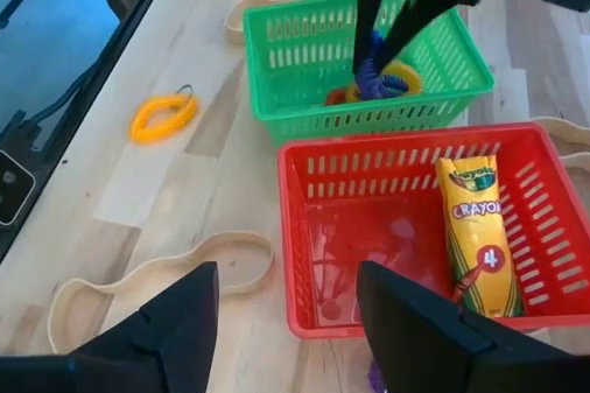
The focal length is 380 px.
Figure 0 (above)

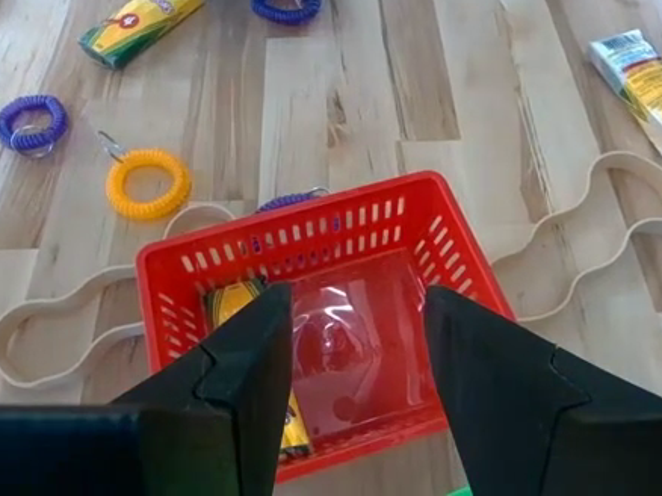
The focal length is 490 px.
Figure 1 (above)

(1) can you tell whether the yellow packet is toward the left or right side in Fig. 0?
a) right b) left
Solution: a)
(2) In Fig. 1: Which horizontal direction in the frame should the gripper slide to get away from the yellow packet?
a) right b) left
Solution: a)
